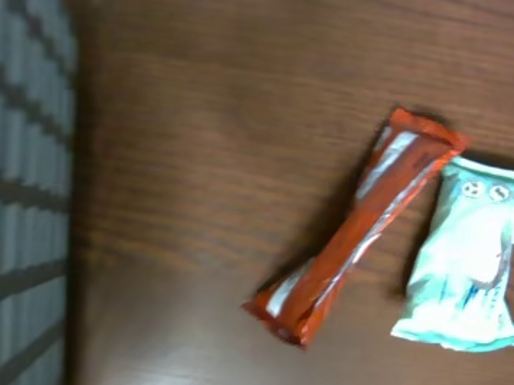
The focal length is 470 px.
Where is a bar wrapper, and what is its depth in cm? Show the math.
Pixel: (417, 146)
Edge pixels: (270, 329), (435, 123)
Apparent size = sqrt((435 - 270)**2 + (329 - 123)**2) = 264 px
Real size ~ 17.0 cm
Distance = focal length * real size / apparent size = 470 * 17.0 / 264 = 30.3 cm
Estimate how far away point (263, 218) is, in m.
0.322
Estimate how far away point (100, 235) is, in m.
0.324
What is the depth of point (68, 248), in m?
0.321
